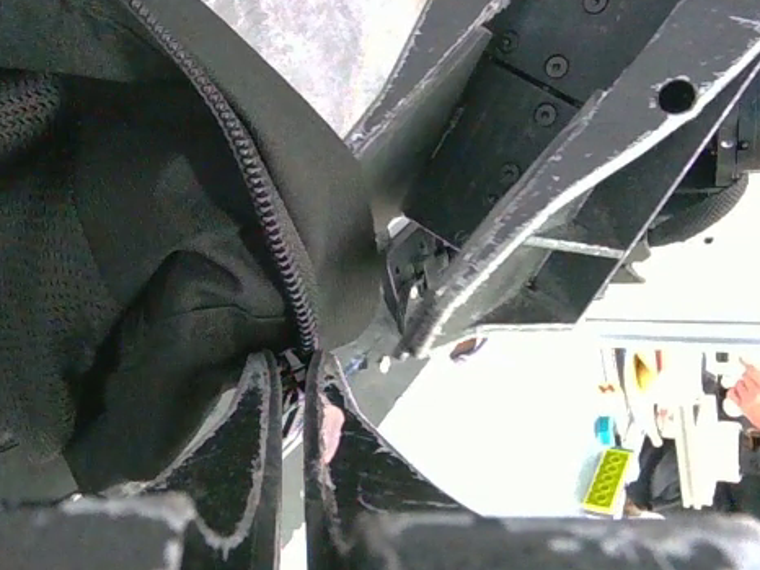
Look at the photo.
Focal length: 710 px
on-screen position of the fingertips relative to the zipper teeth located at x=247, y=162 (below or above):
below
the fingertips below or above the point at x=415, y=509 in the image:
above
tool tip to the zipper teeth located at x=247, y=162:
0.045 meters
